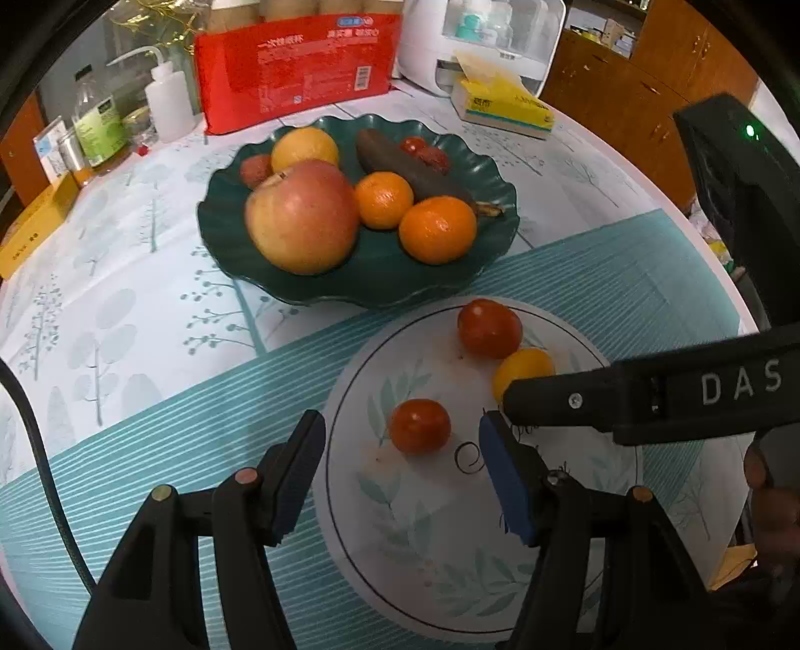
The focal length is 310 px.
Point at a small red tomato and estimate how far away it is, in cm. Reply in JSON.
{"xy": [419, 426], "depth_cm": 12.4}
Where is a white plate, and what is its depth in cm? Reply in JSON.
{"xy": [435, 565], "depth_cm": 11.5}
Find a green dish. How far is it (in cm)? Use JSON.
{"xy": [360, 280], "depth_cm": 17.6}
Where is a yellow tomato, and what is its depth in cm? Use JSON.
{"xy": [523, 369], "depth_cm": 13.9}
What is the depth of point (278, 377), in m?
0.151
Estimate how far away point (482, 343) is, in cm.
15.2
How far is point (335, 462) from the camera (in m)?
0.135
